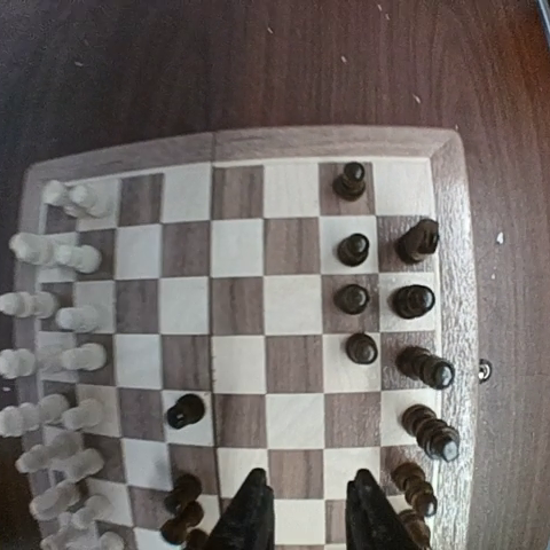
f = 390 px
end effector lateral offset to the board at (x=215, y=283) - left: 5.0 cm
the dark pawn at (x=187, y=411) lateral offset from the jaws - left: 6.0 cm
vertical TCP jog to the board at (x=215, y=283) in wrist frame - up: 0.5 cm
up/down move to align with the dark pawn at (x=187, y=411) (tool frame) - down: 4.1 cm
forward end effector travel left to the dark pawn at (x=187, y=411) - 7.1 cm
